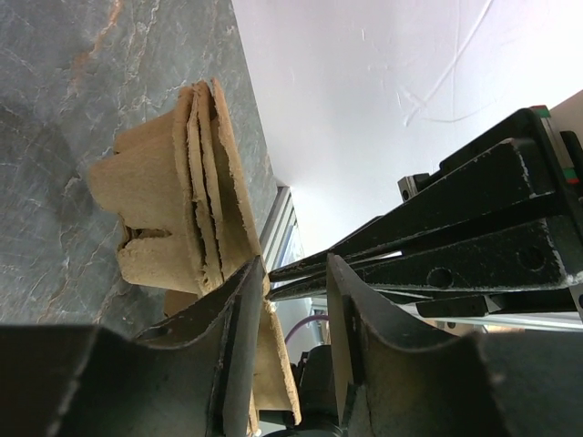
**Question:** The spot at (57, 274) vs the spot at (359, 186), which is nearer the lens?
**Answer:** spot at (57, 274)

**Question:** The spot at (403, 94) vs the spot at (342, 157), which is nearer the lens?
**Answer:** spot at (403, 94)

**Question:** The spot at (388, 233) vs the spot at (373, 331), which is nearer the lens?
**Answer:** spot at (373, 331)

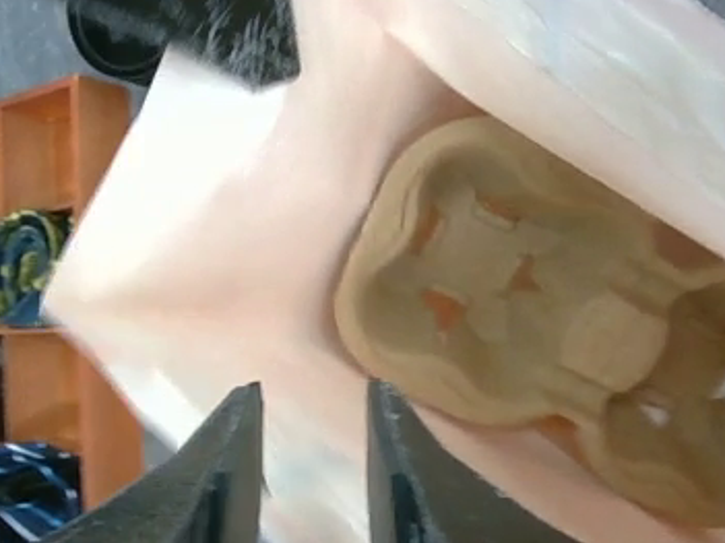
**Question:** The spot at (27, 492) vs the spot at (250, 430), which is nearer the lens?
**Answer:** spot at (250, 430)

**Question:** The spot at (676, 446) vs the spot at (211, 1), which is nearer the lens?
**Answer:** spot at (211, 1)

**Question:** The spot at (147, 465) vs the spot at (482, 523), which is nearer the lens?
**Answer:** spot at (482, 523)

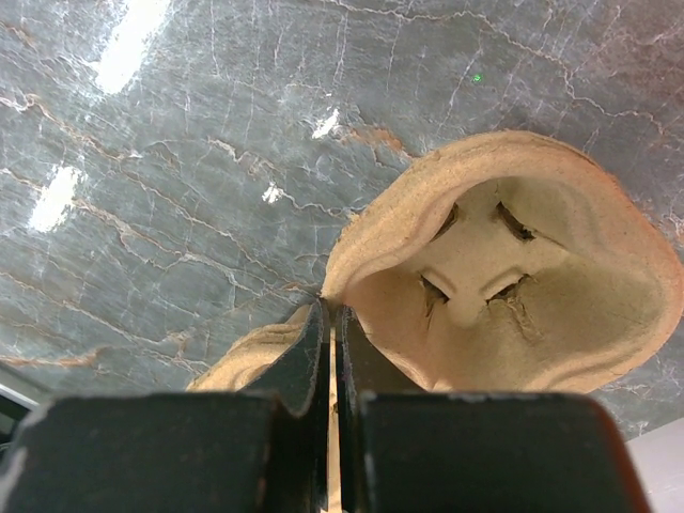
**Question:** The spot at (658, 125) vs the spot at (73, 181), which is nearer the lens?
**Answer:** spot at (658, 125)

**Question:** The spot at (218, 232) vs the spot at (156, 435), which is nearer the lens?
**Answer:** spot at (156, 435)

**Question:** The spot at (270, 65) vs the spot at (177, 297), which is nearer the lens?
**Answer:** spot at (270, 65)

